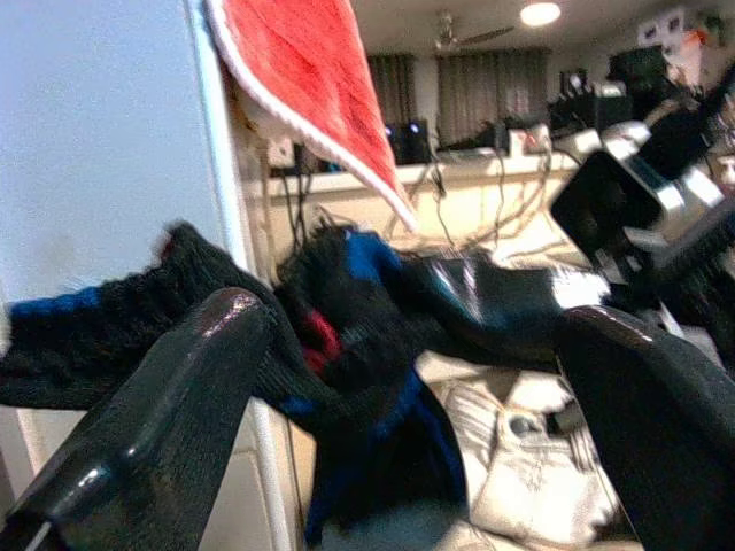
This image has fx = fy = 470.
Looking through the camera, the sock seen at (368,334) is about 11.4 cm away.
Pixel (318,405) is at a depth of 11.1 cm.
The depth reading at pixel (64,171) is 25.1 cm.
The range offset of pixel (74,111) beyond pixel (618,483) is 17.1 cm.
